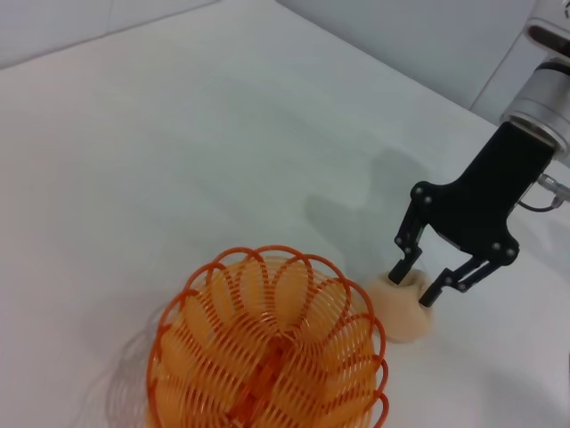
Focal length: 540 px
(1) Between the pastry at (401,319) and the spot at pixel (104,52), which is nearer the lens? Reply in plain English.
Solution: In the comparison between the spot at pixel (104,52) and the pastry at (401,319), the closer to the camera is the pastry at (401,319).
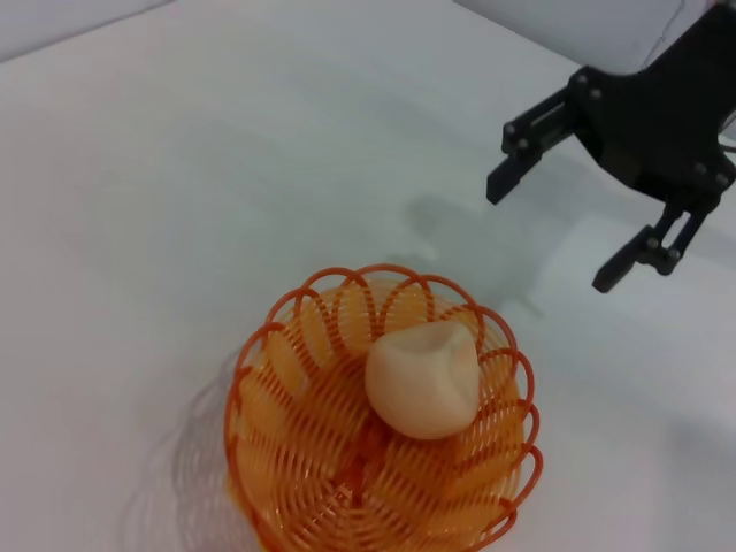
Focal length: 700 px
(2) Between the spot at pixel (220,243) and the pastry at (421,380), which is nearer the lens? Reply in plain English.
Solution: In the comparison between the pastry at (421,380) and the spot at pixel (220,243), the closer to the camera is the pastry at (421,380).
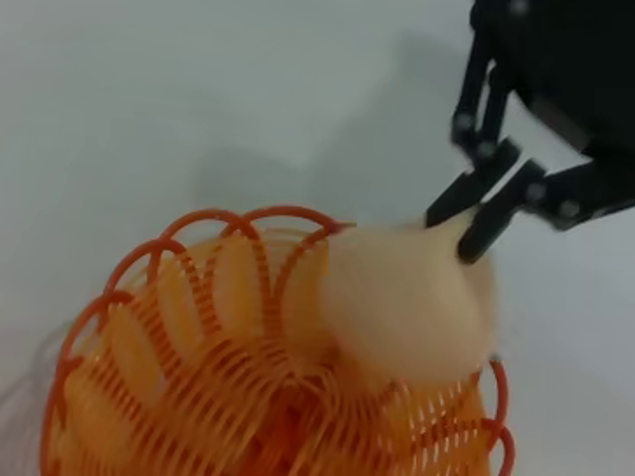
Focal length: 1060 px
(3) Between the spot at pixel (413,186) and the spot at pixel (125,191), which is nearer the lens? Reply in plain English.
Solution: In the comparison between the spot at pixel (125,191) and the spot at pixel (413,186), the closer to the camera is the spot at pixel (125,191).
